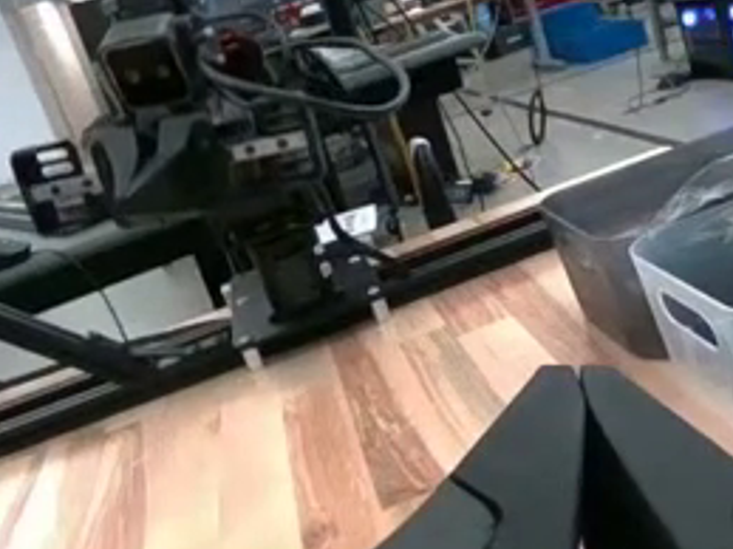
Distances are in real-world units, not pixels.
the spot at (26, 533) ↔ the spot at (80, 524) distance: 4 centimetres.
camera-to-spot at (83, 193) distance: 61 centimetres.
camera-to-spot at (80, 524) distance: 60 centimetres.
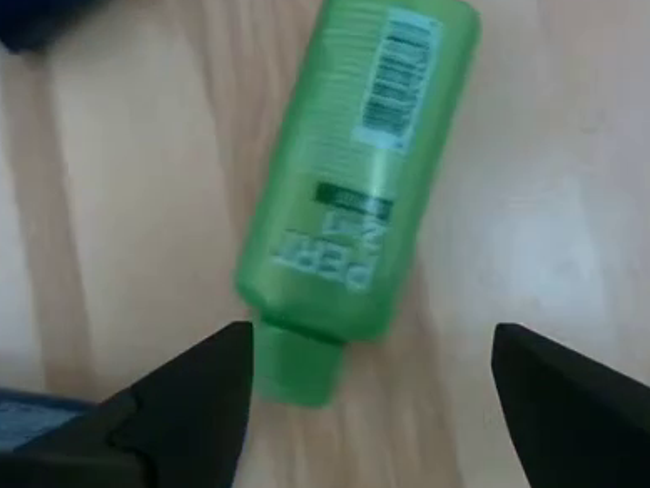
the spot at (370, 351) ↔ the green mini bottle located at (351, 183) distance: 5 centimetres.
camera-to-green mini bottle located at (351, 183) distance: 12 centimetres.
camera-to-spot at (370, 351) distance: 14 centimetres.
